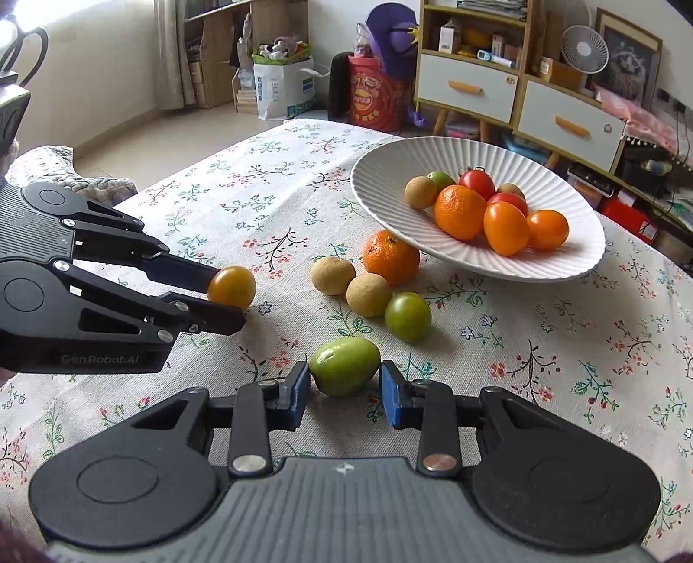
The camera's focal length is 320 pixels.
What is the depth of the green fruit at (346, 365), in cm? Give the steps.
Physical size ≈ 2.5 cm
Edge pixels: (335, 339), (357, 389)
Apparent size = √((357 - 335)² + (389 - 339)²) = 55 px
Depth = focal length · physical size / apparent size = 320 · 2.5 / 55 = 14.5 cm
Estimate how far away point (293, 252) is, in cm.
23.8
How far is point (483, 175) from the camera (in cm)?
24.1
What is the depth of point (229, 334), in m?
0.172
